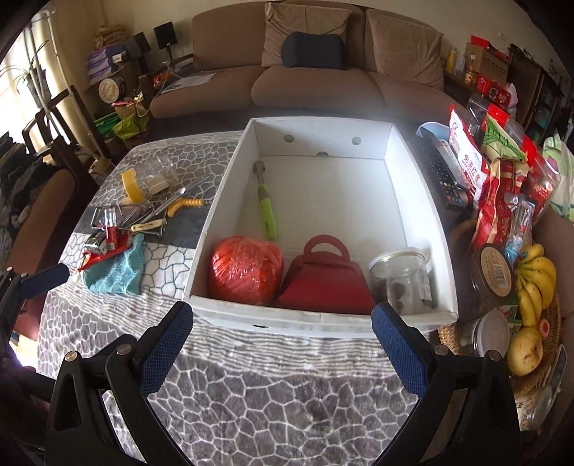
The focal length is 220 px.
Say whether the surface at 158,305 sits closer to the lens than the surface at 406,299 does.
no

What's the camera's distance to the white box seen at 420,201?
~29.6 cm

Guess how far the surface at 323,196 is from the lens.
~41.8 cm

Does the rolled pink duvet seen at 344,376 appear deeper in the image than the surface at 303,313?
no rolled pink duvet in this image

Give a pixel on a red pouch, and its distance along the optical axis in centimeters.
325,280, 25.8 cm

